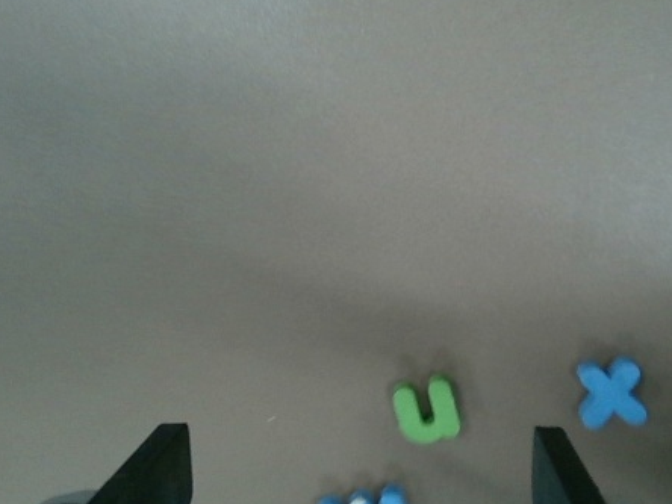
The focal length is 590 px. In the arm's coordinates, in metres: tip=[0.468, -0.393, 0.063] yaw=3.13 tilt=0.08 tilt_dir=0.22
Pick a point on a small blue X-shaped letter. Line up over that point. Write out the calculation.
Small blue X-shaped letter: at (610, 397)
Spot straight below the gripper: (386, 373)
Gap right in the picture ≈ 0.086 m
Gap up in the picture ≈ -0.006 m
Picture right, in the arm's axes = (cos(yaw), sin(yaw)) = (cos(3.13), sin(3.13)) = (-1.000, 0.012)
Picture up, in the arm's axes = (-sin(yaw), cos(yaw)) = (-0.012, -1.000)
Move = gap right × picture right + gap up × picture up = 0.086 × (-1.000, 0.012) + (-0.006) × (-0.012, -1.000) = (-0.086, 0.007) m
Target = tip + move = (0.468, -0.393) + (-0.086, 0.007) = (0.382, -0.386) m
Distance to move = √((-0.086)² + 0.007²) = 0.086 m
Lined up already (within 0.02 m)? 0.086 ≥ 0.02, so no
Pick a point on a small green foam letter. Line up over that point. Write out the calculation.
Small green foam letter: at (418, 429)
Spot straight below the gripper: (386, 373)
Gap right in the picture ≈ 0.012 m
Gap up in the picture ≈ -0.020 m
Picture right, in the arm's axes = (cos(yaw), sin(yaw)) = (cos(3.13), sin(3.13)) = (-1.000, 0.012)
Picture up, in the arm's axes = (-sin(yaw), cos(yaw)) = (-0.012, -1.000)
Move = gap right × picture right + gap up × picture up = 0.012 × (-1.000, 0.012) + (-0.020) × (-0.012, -1.000) = (-0.012, 0.020) m
Target = tip + move = (0.468, -0.393) + (-0.012, 0.020) = (0.456, -0.373) m
Distance to move = √((-0.012)² + 0.020²) = 0.023 m
Lined up already (within 0.02 m)? 0.023 ≥ 0.02, so no
